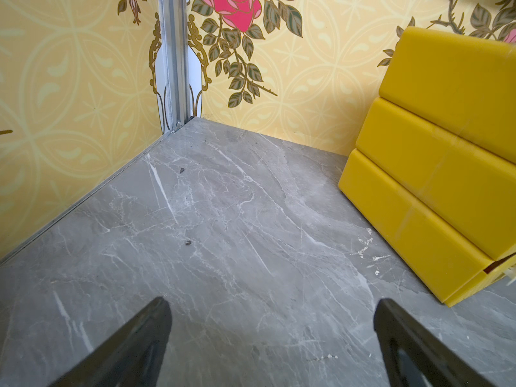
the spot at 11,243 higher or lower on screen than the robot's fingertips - Higher.
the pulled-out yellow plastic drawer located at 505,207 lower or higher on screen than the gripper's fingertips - Higher.
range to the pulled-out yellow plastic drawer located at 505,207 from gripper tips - 222 mm.
